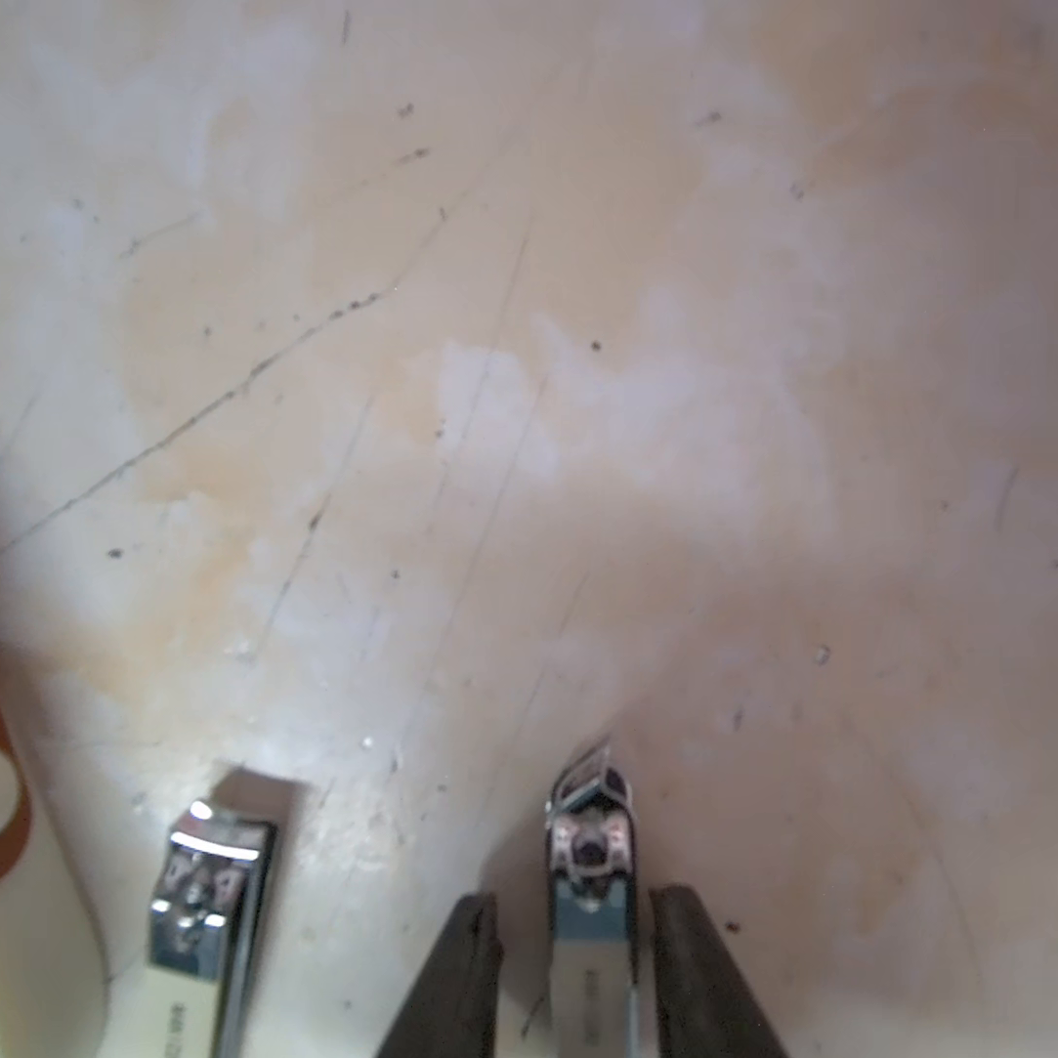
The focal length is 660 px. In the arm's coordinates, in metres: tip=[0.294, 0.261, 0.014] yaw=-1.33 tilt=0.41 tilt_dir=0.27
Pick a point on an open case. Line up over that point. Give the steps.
Open case: pixel (51, 974)
Spot straight below the gripper: (566, 954)
Offset right in the image: about -0.071 m
Offset up in the image: about -0.001 m
Image right, in the arm's axes = (cos(yaw), sin(yaw)) = (cos(-1.33), sin(-1.33)) = (0.238, -0.971)
Image up, in the arm's axes = (-sin(yaw), cos(yaw)) = (0.971, 0.238)
Move = offset right * image right + offset up * image up = -0.071 * (0.238, -0.971) + (-0.001) * (0.971, 0.238) = (-0.018, 0.069) m
New position = tip + move = (0.294, 0.261) + (-0.018, 0.069) = (0.276, 0.330) m
Distance to move = sqrt((-0.018)^2 + 0.069^2) = 0.071 m
Lined up before moving (within 0.02 m)? 0.071 >= 0.02, so no
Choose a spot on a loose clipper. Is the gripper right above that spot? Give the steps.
Loose clipper: pixel (592, 1000)
Spot straight below the gripper: (566, 954)
Offset right in the image: about 0.003 m
Offset up in the image: about -0.005 m
Image right, in the arm's axes = (cos(yaw), sin(yaw)) = (cos(-1.33), sin(-1.33)) = (0.238, -0.971)
Image up, in the arm's axes = (-sin(yaw), cos(yaw)) = (0.971, 0.238)
Move = offset right * image right + offset up * image up = 0.003 * (0.238, -0.971) + (-0.005) * (0.971, 0.238) = (-0.004, -0.004) m
New position = tip + move = (0.294, 0.261) + (-0.004, -0.004) = (0.290, 0.257) m
Distance to move = sqrt((-0.004)^2 + (-0.004)^2) = 0.006 m
Lined up (within 0.02 m)? 0.006 < 0.02, so yes
